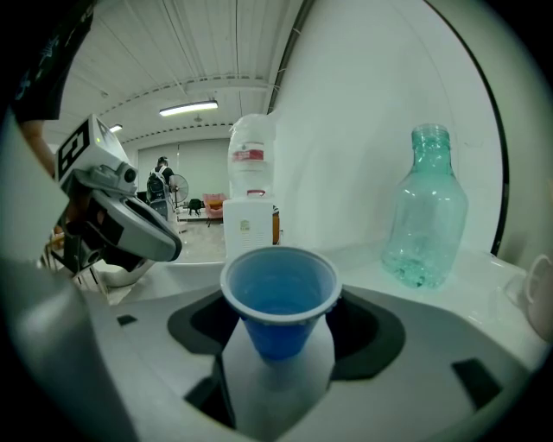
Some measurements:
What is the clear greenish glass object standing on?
A white surface
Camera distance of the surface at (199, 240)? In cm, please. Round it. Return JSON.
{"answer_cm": 225}
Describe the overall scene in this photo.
A wide-angle camera looks over a gripper with a blue cup between its jaws, and a greenish glass bottle stands on a white surface to the right. Another handheld device with a black-and-white marker is on the left, near a person's arm. In the background there is a water dispenser, a person with a backpack, a fan and a ceiling light.
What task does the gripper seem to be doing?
Holding or picking up a cup
